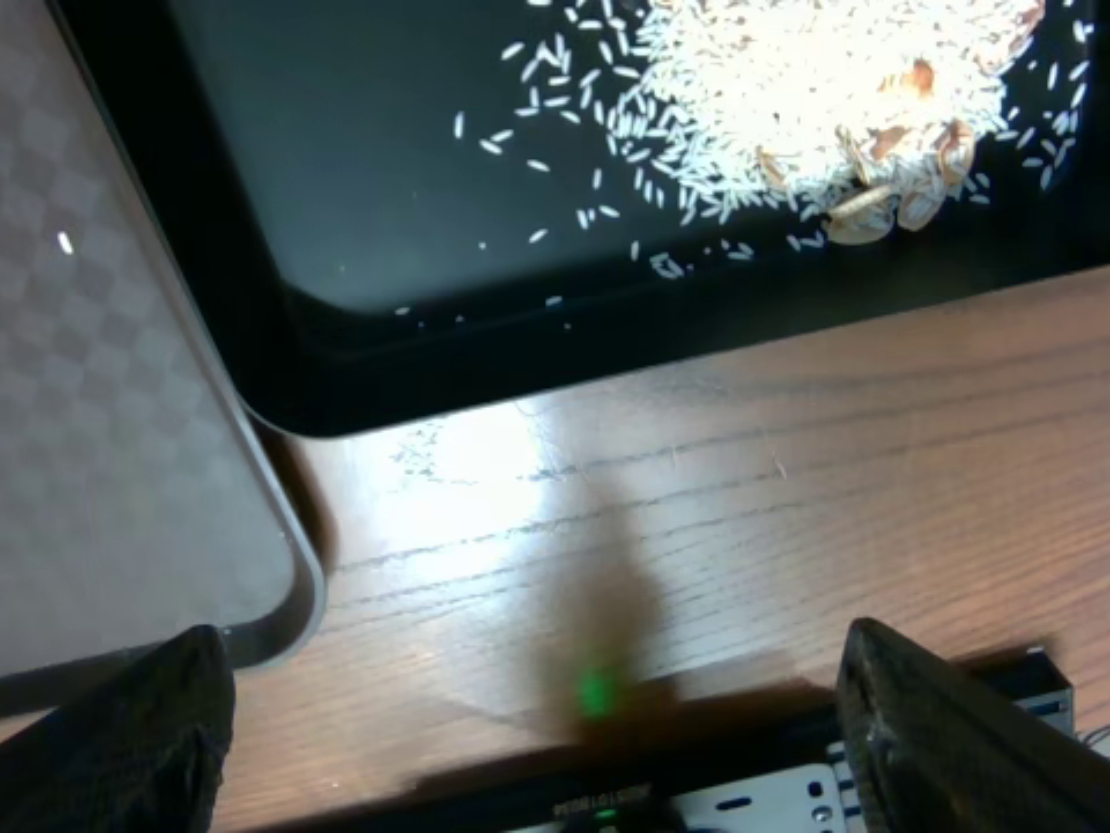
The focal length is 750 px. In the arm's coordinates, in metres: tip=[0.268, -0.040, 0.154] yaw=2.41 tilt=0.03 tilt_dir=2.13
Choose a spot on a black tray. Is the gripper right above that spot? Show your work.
Black tray: pixel (299, 160)
Going straight down, the gripper lands at: (506, 302)
Offset right in the image ≈ -0.062 m
Offset up in the image ≈ 0.045 m
Image right, in the arm's axes = (cos(yaw), sin(yaw)) = (cos(2.41), sin(2.41)) = (-0.744, 0.668)
Image up, in the arm's axes = (-sin(yaw), cos(yaw)) = (-0.668, -0.744)
Move = offset right × image right + offset up × image up = -0.062 × (-0.744, 0.668) + 0.045 × (-0.668, -0.744) = (0.016, -0.075) m
Target = tip + move = (0.268, -0.040) + (0.016, -0.075) = (0.284, -0.115) m
Distance to move = √(0.016² + (-0.075)²) = 0.077 m
Lined up (within 0.02 m)? 0.077 ≥ 0.02, so no
